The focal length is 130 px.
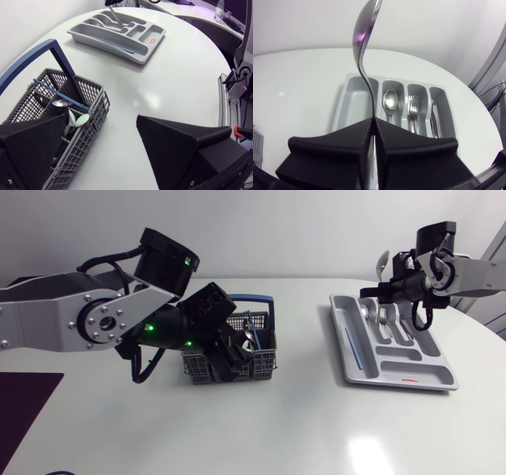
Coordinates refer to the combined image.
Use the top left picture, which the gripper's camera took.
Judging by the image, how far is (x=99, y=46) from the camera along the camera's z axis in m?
0.433

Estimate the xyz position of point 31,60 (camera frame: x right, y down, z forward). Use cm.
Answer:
(-11.5, -4.2, 11.8)

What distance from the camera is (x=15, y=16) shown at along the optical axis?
32.8 cm

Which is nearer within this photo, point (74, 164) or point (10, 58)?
point (74, 164)

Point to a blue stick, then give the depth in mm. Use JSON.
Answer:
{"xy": [55, 92], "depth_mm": 190}

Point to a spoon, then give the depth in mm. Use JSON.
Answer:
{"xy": [60, 103], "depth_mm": 188}

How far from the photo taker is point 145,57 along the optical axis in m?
0.388

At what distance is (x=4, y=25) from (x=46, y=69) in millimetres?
455

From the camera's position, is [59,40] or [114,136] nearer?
[114,136]

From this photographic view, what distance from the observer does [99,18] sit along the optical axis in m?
0.553

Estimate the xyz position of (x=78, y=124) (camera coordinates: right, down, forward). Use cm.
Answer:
(-6.7, 4.4, 16.8)

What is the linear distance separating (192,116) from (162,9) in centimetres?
87.5

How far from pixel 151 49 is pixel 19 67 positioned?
393 millimetres

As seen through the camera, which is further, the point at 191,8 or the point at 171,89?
the point at 191,8

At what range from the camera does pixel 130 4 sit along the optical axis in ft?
4.159

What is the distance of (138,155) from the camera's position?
0.259m

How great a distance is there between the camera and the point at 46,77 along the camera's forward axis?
242mm

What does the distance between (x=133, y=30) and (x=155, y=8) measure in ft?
2.219

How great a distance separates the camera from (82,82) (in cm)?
22.4
